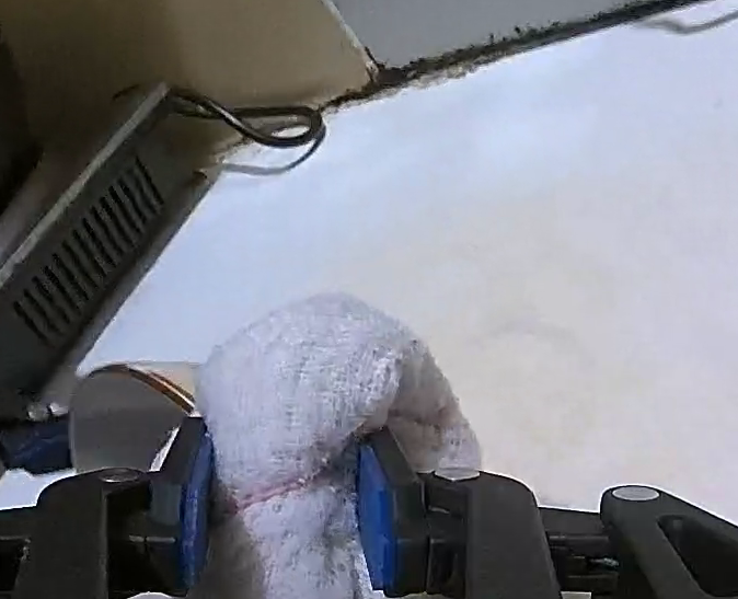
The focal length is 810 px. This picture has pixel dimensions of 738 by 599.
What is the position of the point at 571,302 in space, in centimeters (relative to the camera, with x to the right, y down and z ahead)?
(7.6, 0.2, 30.5)

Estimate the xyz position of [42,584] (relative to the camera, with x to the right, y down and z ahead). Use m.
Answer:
(-0.030, 0.027, 0.069)

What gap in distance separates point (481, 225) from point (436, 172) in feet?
0.21

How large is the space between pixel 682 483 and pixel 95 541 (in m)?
0.19

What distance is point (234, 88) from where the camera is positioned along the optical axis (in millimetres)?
576

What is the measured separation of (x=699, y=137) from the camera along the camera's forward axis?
1.078ft

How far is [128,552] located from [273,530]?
0.03 m

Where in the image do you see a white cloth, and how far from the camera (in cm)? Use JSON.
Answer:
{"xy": [315, 395], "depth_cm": 12.7}

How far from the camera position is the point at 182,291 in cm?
47.8

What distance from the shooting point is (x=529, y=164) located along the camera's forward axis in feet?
1.26

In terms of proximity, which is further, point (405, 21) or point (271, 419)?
point (405, 21)

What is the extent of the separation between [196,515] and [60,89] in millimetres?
625

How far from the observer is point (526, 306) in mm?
318

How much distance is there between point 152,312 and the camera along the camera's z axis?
0.48 meters

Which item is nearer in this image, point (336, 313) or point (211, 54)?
point (336, 313)

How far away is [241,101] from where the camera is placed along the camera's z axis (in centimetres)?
58.3

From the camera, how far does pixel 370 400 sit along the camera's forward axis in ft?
0.42

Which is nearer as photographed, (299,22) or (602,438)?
(602,438)
